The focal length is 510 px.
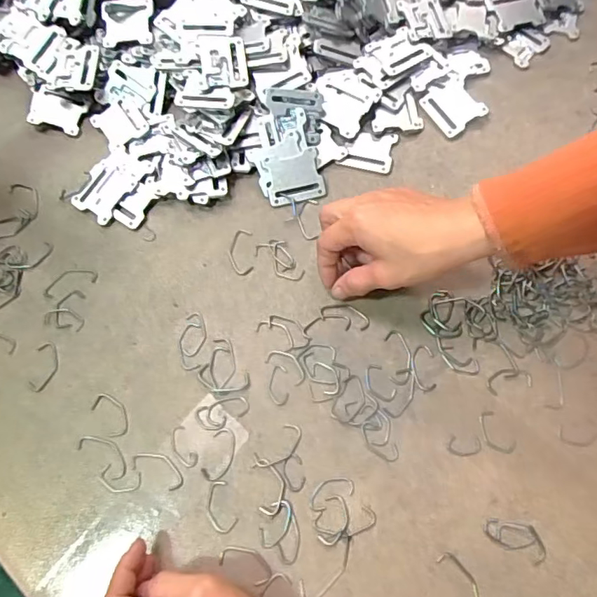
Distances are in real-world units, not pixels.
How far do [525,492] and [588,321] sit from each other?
140 mm

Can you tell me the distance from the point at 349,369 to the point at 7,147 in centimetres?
38.8

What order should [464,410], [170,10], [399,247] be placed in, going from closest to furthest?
1. [399,247]
2. [464,410]
3. [170,10]

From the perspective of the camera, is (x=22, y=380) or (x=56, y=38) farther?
(x=56, y=38)

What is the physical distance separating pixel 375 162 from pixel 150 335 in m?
0.25

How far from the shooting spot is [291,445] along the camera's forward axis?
0.37 metres

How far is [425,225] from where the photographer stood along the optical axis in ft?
1.07

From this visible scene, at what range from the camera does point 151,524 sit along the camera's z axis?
0.35m

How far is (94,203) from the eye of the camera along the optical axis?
447mm

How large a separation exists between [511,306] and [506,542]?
0.555ft

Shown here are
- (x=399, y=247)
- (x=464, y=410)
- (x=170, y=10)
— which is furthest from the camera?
(x=170, y=10)

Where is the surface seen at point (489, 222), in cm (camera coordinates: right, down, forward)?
(11.5, -4.6, 30.4)

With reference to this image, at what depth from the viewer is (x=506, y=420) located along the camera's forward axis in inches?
14.41

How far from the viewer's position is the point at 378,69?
1.537 ft

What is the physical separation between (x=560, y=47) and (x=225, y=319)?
0.42 meters

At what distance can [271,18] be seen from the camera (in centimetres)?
47.2

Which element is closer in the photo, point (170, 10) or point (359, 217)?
point (359, 217)

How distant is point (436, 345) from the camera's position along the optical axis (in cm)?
39.0

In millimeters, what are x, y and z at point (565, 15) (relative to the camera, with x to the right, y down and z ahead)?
(267, -283, 505)

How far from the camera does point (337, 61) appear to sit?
1.581ft

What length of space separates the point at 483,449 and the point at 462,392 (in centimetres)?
4.2

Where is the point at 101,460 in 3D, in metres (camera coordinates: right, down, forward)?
(-0.145, 0.120, 0.373)

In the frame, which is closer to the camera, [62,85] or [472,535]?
[472,535]
